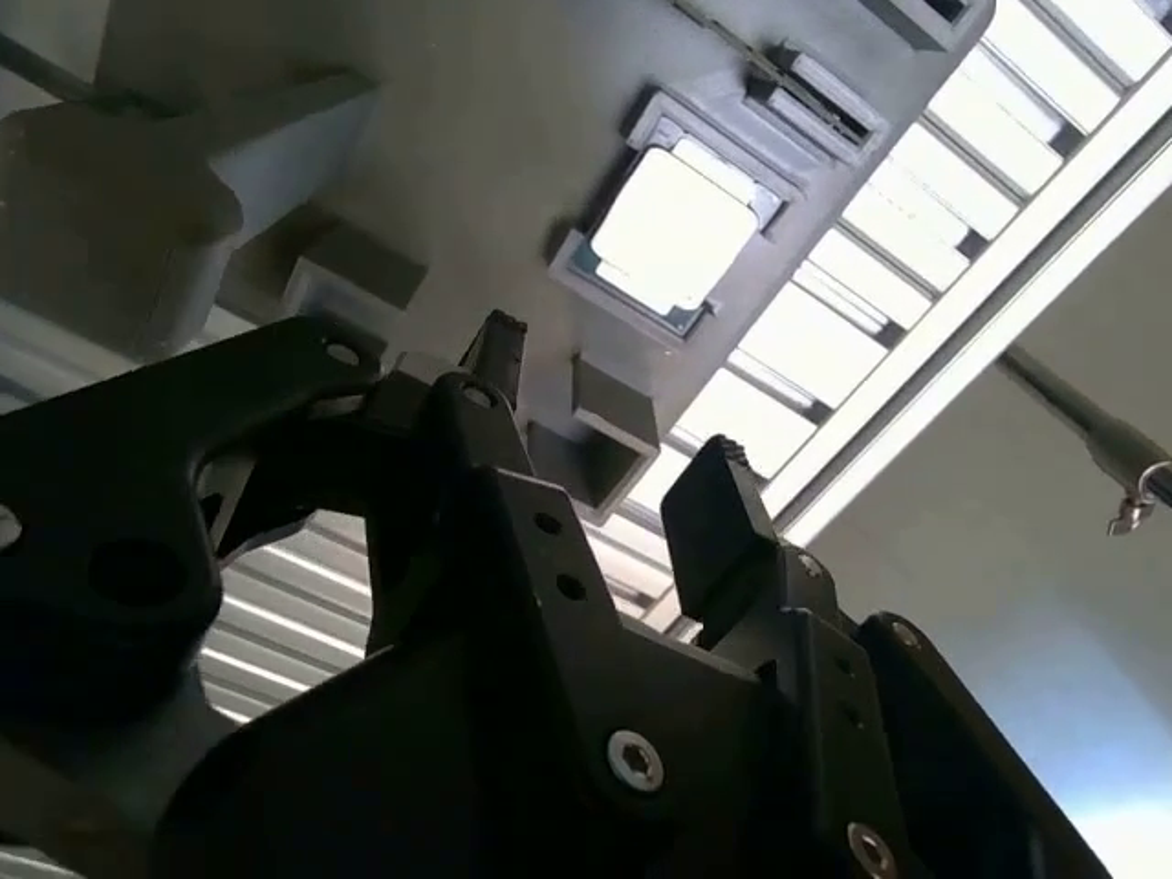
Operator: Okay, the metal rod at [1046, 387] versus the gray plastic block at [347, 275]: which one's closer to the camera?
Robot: The gray plastic block.
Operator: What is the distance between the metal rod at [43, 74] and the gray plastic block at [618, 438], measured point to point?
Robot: 209 mm.
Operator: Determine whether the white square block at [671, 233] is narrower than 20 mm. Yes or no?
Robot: No.
